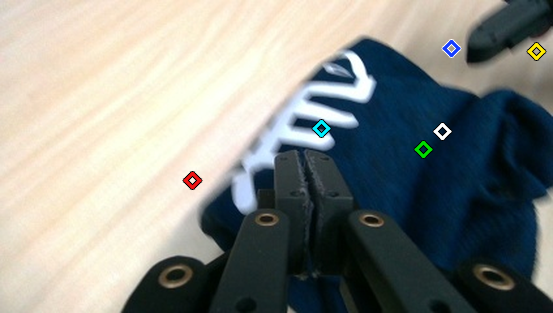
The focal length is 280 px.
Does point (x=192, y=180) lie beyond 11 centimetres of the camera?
yes
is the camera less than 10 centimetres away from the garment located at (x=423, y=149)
no
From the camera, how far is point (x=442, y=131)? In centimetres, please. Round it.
approximately 17 centimetres
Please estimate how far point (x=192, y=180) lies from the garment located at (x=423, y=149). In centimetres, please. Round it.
approximately 15 centimetres
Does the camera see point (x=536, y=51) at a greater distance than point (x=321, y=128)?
yes
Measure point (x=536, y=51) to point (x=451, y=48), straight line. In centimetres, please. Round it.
approximately 9 centimetres
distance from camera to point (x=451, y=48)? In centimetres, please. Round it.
approximately 29 centimetres
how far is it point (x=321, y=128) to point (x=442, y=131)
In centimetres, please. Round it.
approximately 7 centimetres
